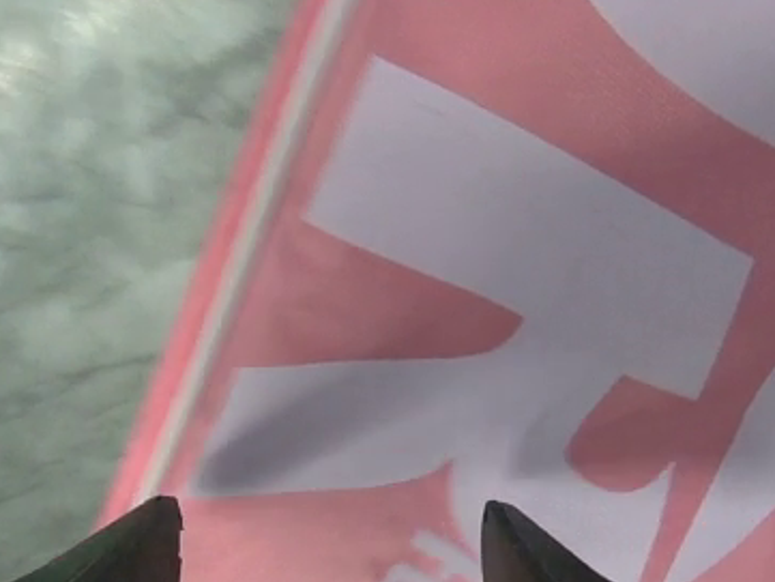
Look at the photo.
Prompt: Tell me the gap between the fingertips and the bag near 621,333. Roughly is fine. Answer in a sentence.
Response: Distance from the claw tips to the bag near 621,333 is estimated at 6 cm.

